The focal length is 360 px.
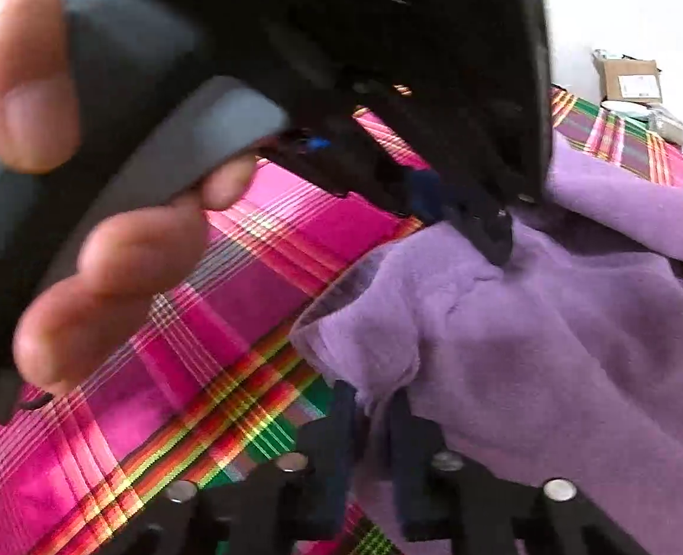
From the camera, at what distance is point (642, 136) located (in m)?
0.300

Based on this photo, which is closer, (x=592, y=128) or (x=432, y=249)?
(x=432, y=249)

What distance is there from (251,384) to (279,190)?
12.2cm

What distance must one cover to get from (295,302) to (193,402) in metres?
0.059

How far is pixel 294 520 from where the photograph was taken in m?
0.062

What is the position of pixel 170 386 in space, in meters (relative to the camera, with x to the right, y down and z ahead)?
(-0.068, 0.042, 0.128)

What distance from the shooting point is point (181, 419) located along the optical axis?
4.66 inches

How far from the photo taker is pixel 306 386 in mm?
127

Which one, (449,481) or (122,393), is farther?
(122,393)

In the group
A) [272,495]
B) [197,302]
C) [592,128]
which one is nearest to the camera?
[272,495]

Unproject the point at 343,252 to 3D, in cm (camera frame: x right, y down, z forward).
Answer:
(0.1, -1.2, 17.2)

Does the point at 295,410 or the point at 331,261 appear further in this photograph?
the point at 331,261

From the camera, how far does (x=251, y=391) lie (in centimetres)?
12.6

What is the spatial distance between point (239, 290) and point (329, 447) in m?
0.094

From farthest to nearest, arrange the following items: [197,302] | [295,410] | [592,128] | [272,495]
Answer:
1. [592,128]
2. [197,302]
3. [295,410]
4. [272,495]

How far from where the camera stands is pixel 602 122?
310 millimetres

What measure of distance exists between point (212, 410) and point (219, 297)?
0.054 metres

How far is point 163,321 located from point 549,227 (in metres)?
0.192

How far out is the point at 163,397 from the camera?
124mm

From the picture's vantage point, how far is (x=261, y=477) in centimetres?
6.8

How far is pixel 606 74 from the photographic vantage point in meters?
0.832

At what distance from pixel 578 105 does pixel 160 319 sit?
47.9 centimetres

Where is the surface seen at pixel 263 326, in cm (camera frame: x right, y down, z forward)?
(-3.2, 2.0, 14.6)
